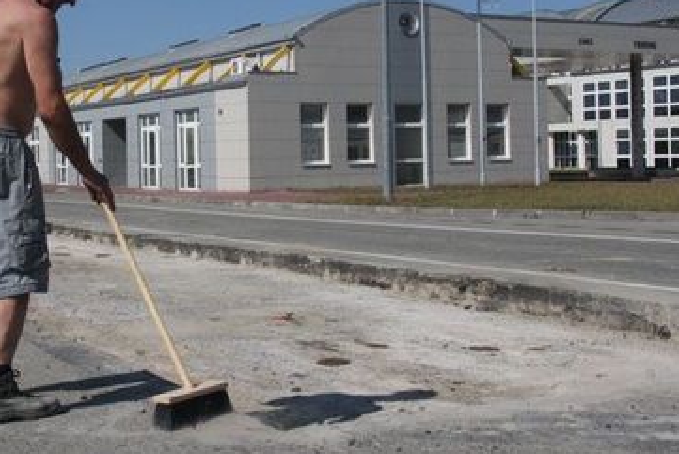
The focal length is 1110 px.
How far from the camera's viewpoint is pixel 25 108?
485 cm

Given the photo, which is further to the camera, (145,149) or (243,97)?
(145,149)

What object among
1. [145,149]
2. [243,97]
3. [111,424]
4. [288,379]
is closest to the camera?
[111,424]

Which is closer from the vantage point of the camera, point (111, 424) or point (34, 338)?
point (111, 424)

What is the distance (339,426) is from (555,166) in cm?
6202

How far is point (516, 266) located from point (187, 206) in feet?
65.8

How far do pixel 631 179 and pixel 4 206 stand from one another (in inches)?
1574

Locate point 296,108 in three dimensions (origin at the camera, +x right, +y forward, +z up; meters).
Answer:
(-1.49, 38.13, 4.08)

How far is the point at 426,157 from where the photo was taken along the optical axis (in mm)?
39830

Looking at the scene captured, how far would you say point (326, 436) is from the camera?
4708 mm

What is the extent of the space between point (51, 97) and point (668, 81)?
5583 centimetres

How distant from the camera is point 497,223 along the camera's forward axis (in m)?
21.5

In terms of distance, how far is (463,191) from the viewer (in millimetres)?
34486

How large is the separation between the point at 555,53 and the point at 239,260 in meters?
34.8

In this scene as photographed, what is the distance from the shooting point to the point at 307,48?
125 feet

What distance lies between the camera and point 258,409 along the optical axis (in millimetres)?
5147

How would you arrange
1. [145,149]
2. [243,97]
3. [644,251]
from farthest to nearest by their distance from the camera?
[145,149]
[243,97]
[644,251]

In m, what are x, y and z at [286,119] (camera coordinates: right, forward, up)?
(-1.81, 38.01, 3.68)

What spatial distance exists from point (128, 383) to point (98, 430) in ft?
3.21

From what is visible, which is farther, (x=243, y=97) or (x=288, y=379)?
(x=243, y=97)

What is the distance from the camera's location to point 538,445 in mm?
4633

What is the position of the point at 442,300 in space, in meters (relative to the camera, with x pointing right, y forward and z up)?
(0.87, 9.56, -0.61)

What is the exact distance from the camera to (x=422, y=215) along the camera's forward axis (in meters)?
25.1
